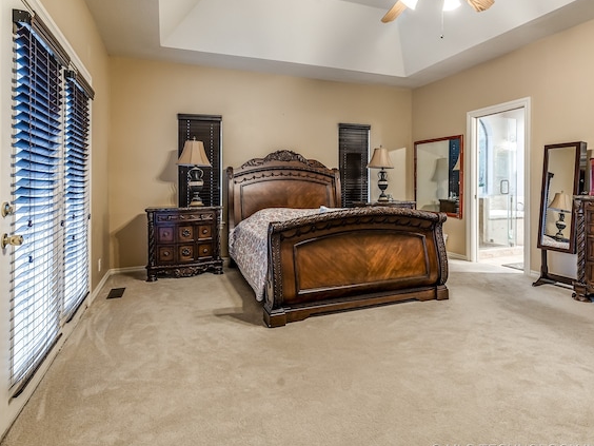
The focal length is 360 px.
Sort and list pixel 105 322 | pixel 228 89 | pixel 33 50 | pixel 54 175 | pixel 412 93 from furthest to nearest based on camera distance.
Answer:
pixel 412 93 > pixel 228 89 > pixel 105 322 > pixel 54 175 > pixel 33 50

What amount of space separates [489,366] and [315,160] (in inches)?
151

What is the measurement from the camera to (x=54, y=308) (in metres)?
2.31

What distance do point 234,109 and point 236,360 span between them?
3.75 m

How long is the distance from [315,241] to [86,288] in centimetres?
205

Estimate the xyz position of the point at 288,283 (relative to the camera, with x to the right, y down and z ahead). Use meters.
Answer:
(-0.07, 0.45, 2.79)

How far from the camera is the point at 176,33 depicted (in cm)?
415

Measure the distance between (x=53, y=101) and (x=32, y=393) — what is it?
162 cm

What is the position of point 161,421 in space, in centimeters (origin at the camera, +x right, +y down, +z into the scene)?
(-60, 88, 168)

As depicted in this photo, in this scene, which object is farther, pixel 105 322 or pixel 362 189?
pixel 362 189

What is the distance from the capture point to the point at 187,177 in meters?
4.85

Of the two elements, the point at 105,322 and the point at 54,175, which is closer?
the point at 54,175

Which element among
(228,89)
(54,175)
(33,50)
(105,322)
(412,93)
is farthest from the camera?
(412,93)

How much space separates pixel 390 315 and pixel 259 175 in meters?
2.86

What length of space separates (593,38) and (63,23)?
469 cm

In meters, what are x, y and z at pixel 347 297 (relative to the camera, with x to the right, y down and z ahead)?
(0.42, 0.61, 3.01)

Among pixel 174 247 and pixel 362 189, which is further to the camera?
pixel 362 189

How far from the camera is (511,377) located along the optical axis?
1.97 m

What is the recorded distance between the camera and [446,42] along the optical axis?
4469mm

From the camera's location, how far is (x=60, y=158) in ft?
8.07

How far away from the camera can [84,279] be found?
3208 mm

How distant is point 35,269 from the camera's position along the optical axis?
6.51ft

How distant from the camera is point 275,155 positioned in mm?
5174
